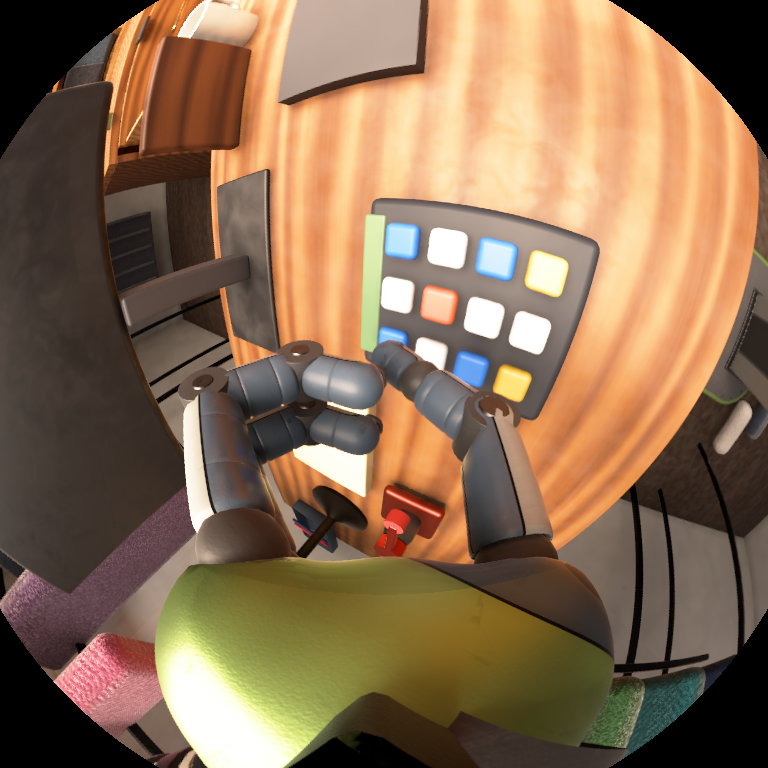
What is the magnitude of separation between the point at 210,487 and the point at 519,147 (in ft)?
0.815

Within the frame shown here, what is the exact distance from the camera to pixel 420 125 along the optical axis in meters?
0.145

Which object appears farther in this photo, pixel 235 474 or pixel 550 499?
pixel 550 499

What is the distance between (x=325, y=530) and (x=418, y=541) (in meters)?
0.197

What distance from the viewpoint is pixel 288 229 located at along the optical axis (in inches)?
10.27

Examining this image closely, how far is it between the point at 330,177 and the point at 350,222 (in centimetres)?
5.5

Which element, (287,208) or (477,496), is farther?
(287,208)

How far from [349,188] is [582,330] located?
0.241 metres

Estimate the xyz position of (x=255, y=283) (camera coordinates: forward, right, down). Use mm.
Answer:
(321, -176, -138)

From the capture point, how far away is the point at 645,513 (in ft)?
2.676

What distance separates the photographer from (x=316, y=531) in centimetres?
49.7

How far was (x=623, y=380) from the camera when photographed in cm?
16.6

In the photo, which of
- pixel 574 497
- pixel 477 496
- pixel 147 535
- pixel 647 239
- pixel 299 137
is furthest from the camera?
pixel 147 535

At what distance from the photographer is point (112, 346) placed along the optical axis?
0.178 meters

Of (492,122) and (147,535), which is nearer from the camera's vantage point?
(492,122)

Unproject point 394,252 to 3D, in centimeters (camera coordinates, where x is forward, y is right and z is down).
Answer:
(18.8, 0.8, -10.0)

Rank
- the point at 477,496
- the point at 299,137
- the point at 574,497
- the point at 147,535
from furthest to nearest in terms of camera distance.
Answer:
1. the point at 147,535
2. the point at 574,497
3. the point at 299,137
4. the point at 477,496

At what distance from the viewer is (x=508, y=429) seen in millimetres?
74

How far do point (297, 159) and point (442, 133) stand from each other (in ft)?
0.524

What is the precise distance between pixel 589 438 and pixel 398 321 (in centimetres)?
22.0

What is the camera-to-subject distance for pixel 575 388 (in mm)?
196

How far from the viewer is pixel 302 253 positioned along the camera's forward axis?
269mm

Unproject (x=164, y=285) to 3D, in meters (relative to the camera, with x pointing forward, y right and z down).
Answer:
(0.211, -0.241, -0.108)
